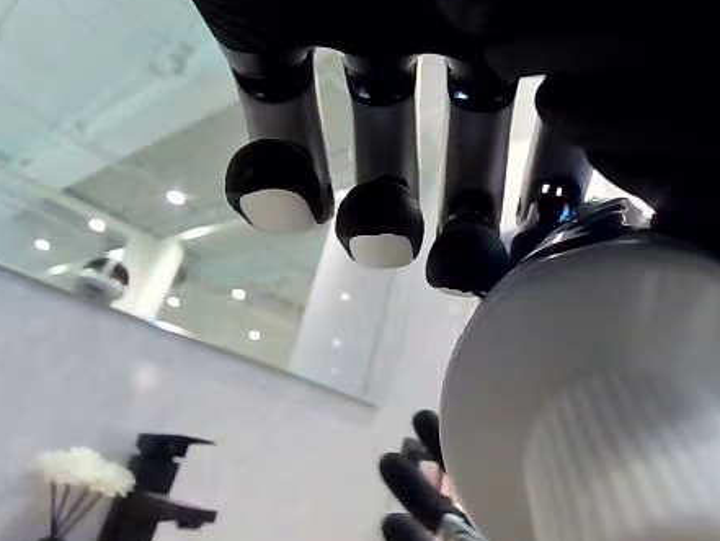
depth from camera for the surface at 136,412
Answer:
60 centimetres or so.
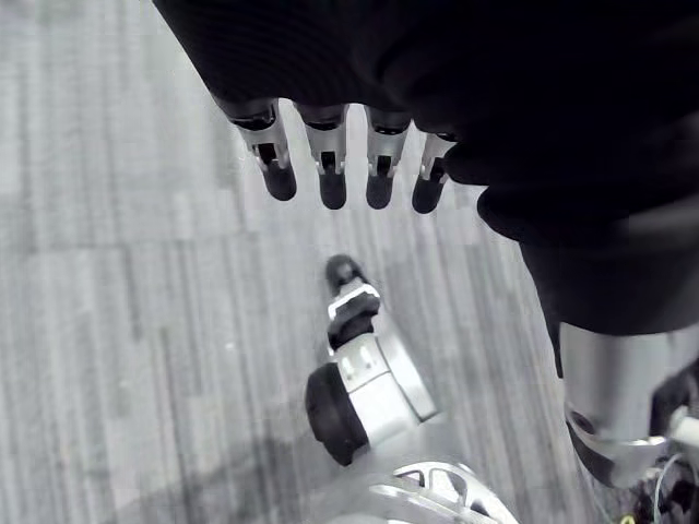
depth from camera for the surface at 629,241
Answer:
7 centimetres or so.
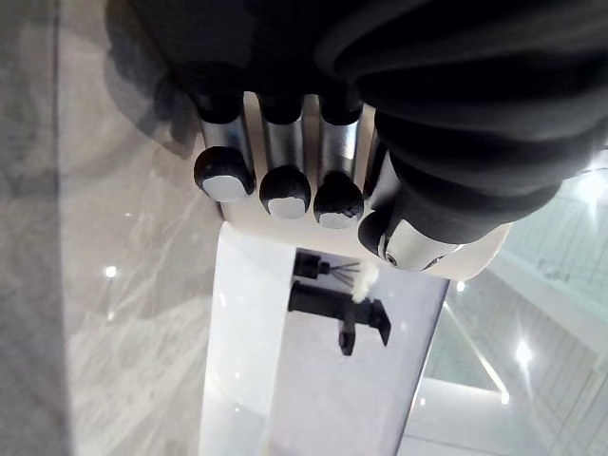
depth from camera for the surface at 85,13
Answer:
7 centimetres or so.
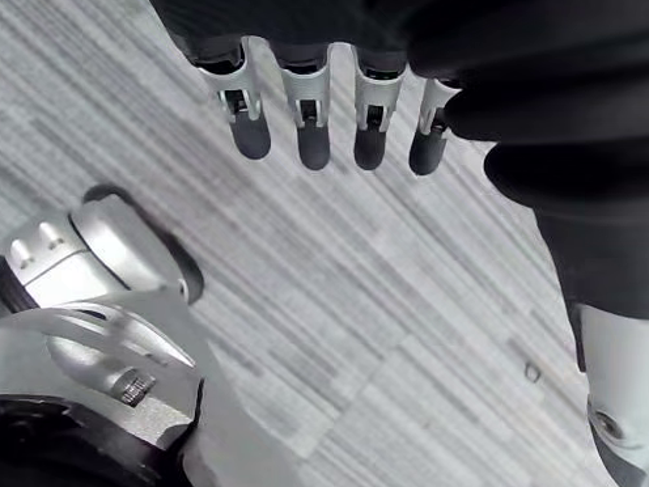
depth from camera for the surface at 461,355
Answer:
69 centimetres or so.
